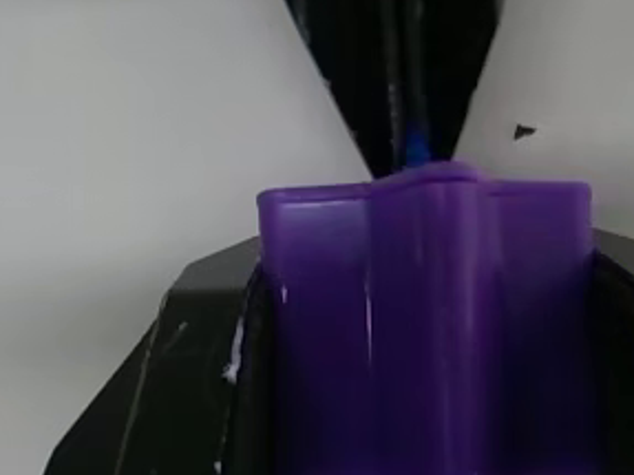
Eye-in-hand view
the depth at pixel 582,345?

8.1 centimetres

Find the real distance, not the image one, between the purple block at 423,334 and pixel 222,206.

3.6 centimetres

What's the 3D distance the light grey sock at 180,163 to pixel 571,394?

not in this picture

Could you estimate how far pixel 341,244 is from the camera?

8.2 centimetres

